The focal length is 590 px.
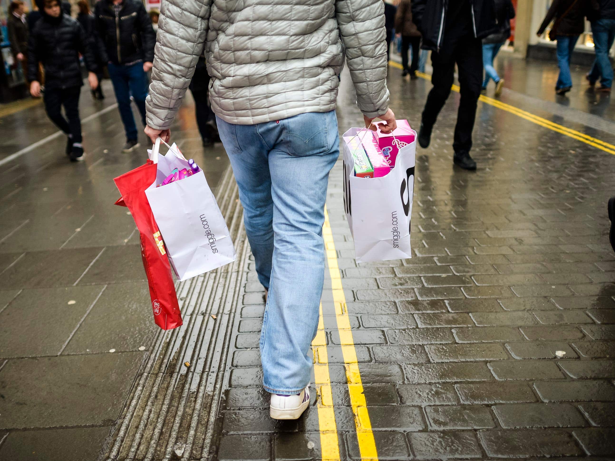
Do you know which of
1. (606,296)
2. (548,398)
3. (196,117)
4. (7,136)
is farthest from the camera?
(7,136)

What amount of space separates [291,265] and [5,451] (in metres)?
1.46

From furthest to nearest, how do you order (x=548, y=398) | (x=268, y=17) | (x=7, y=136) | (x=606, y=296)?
(x=7, y=136) > (x=606, y=296) > (x=548, y=398) > (x=268, y=17)

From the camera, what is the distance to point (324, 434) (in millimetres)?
2478

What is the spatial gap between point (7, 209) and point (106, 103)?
7.73m

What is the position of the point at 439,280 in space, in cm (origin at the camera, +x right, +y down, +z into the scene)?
(85, 32, 387)

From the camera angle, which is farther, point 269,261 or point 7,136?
point 7,136

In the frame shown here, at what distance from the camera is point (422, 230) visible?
15.6 feet

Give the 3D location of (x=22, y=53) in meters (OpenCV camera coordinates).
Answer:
(-6.42, -4.00, 12.90)

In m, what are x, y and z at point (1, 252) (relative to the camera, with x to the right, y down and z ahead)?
(-2.51, 0.18, 4.69)

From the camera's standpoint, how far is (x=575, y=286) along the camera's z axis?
146 inches

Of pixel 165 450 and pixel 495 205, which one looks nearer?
pixel 165 450

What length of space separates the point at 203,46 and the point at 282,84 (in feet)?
1.31

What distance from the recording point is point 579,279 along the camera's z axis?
381cm

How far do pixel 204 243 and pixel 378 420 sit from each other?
1080 millimetres

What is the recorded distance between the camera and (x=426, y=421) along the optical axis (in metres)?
2.55

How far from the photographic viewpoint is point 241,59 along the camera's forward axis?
2289mm

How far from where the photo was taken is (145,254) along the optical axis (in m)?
2.59

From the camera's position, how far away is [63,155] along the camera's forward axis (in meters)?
8.12

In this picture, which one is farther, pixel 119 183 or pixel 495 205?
pixel 495 205

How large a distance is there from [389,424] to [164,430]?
3.19ft

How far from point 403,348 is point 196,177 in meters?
1.40

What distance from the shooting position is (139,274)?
4.18 metres
